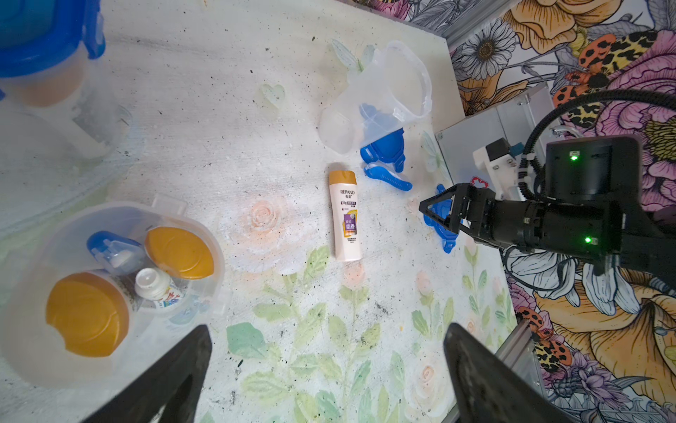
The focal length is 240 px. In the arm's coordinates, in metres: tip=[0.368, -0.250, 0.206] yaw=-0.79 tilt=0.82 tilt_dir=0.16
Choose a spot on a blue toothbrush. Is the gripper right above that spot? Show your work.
Blue toothbrush: pixel (113, 252)
Where the gripper would land: (236, 282)
Gap right in the picture ≈ -0.086 m
Gap up in the picture ≈ 0.033 m
Picture right, in the arm's axes = (cos(yaw), sin(yaw)) = (cos(-0.79), sin(-0.79)) = (0.704, -0.710)
Picture up, in the arm's axes = (-sin(yaw), cos(yaw)) = (0.710, 0.704)
Move = gap right × picture right + gap up × picture up = -0.086 × (0.704, -0.710) + 0.033 × (0.710, 0.704) = (-0.037, 0.084) m
Target = tip + move = (0.368, -0.250) + (-0.037, 0.084) = (0.331, -0.166) m
Length of the move = √((-0.037)² + 0.084²) = 0.092 m
Lined up (within 0.02 m)? 0.092 ≥ 0.02, so no
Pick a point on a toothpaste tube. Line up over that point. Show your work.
Toothpaste tube: pixel (157, 288)
Where the gripper would land: (236, 282)
Gap right in the picture ≈ -0.065 m
Gap up in the picture ≈ 0.011 m, ignoring height (the point only appears below the landing spot because of the viewpoint)
Picture right, in the arm's axes = (cos(yaw), sin(yaw)) = (cos(-0.79), sin(-0.79)) = (0.704, -0.710)
Picture up, in the arm's axes = (-sin(yaw), cos(yaw)) = (0.710, 0.704)
Move = gap right × picture right + gap up × picture up = -0.065 × (0.704, -0.710) + 0.011 × (0.710, 0.704) = (-0.038, 0.054) m
Target = tip + move = (0.368, -0.250) + (-0.038, 0.054) = (0.330, -0.196) m
Length of the move = √((-0.038)² + 0.054²) = 0.066 m
Already lined up (within 0.02 m)? 0.066 ≥ 0.02, so no
